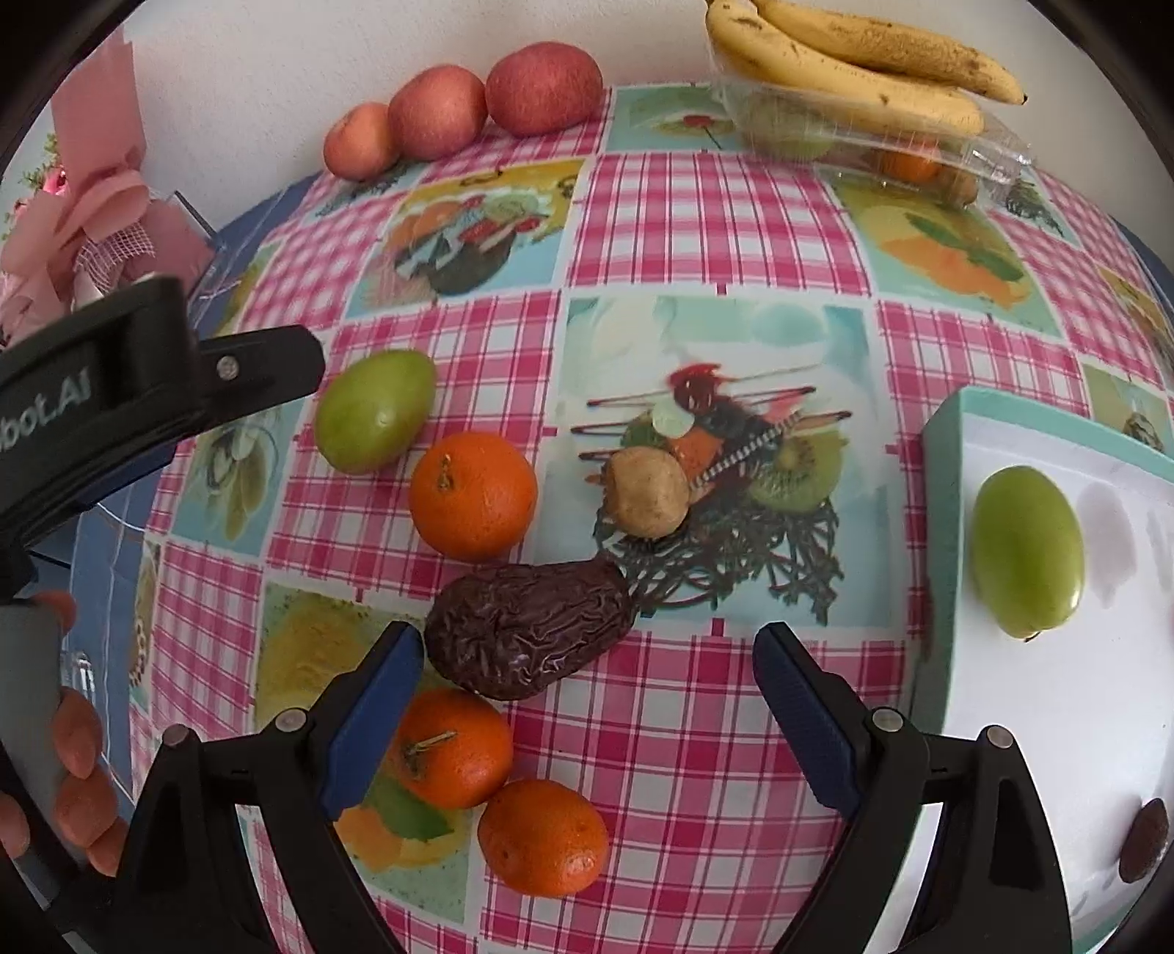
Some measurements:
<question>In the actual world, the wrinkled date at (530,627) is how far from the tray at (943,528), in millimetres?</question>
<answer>Around 116 millimetres.</answer>
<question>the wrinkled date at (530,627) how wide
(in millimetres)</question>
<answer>About 34 millimetres, judging by the image.</answer>
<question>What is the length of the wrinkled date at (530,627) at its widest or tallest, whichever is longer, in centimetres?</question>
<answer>around 5.4 centimetres</answer>
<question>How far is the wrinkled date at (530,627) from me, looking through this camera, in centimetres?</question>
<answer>Approximately 10.6 centimetres.</answer>
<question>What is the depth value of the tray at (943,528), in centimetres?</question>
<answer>9.6 centimetres or so.</answer>
